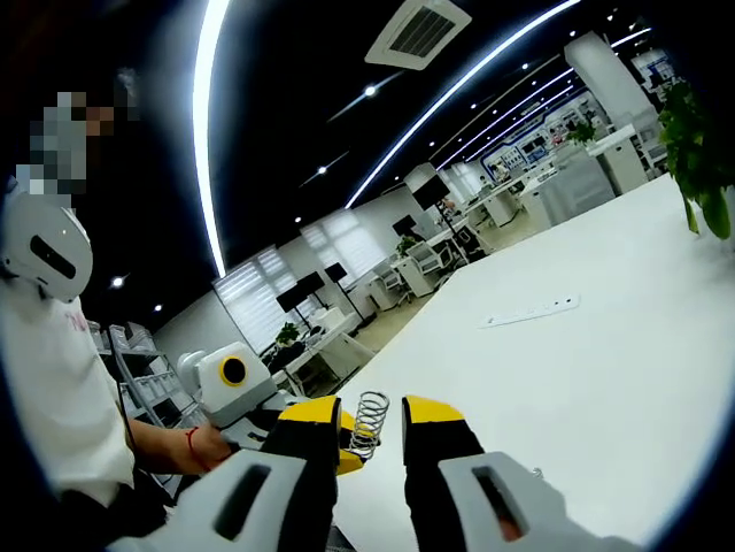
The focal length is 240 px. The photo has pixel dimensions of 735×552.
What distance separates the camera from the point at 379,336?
3.87 meters

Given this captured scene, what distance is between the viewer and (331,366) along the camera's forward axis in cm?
292.9

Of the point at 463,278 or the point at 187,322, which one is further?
the point at 187,322

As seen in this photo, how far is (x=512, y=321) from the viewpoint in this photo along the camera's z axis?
520 millimetres

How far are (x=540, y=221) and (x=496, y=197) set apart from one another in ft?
9.92

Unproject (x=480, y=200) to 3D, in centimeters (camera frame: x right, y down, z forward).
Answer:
(256.3, -199.6, 508.1)

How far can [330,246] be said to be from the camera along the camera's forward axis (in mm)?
5394

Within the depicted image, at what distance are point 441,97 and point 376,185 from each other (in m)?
2.98

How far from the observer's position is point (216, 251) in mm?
2991

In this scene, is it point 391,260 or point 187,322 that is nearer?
point 187,322

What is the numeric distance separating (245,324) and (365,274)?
2.85 meters

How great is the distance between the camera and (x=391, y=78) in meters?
2.43

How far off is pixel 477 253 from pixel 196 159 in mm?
4097

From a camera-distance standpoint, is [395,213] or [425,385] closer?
[425,385]

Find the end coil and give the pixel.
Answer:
(369, 421)

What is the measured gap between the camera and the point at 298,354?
89.43 inches

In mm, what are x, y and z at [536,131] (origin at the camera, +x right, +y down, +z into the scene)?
(4465, -4159, 4429)

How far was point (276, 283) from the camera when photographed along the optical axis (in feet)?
15.38
